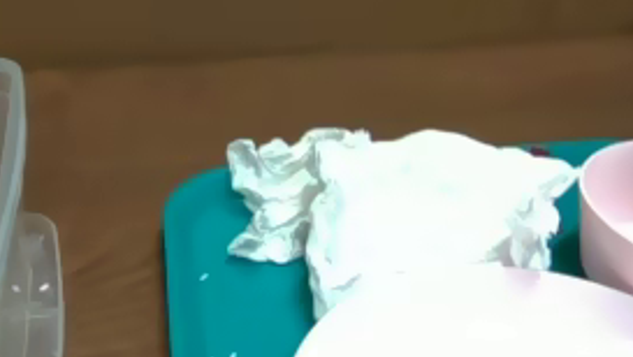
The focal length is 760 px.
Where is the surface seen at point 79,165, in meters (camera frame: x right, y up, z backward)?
(-0.150, 0.008, -0.461)

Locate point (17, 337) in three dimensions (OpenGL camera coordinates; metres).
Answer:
(-0.135, -0.073, -0.323)

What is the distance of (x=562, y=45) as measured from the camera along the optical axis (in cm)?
65.3

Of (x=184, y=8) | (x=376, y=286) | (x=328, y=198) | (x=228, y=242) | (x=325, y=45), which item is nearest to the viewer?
(x=376, y=286)

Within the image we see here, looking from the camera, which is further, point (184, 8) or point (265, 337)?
point (184, 8)

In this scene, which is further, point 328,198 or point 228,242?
point 228,242

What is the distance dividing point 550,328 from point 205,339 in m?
0.15

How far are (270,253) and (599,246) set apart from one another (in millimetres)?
146

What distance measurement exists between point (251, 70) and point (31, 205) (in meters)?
0.23

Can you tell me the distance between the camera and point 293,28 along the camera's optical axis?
61.6 cm

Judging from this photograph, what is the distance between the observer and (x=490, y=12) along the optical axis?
2.125 ft

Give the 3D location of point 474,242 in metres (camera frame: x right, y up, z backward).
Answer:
(0.068, -0.029, -0.364)

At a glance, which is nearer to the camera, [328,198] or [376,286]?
[376,286]

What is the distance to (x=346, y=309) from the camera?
1.062ft

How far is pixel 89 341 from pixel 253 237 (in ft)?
0.33

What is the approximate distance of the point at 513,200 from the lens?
0.38 metres

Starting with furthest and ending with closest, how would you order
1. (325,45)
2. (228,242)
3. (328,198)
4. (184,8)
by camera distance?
(325,45)
(184,8)
(228,242)
(328,198)

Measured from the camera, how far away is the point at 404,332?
0.33 metres

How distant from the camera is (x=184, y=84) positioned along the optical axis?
1.863 feet

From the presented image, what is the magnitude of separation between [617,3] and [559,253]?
340 millimetres

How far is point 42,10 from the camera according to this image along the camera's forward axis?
1.836 ft

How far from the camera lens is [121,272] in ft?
1.22

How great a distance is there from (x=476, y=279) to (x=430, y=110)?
8.45 inches
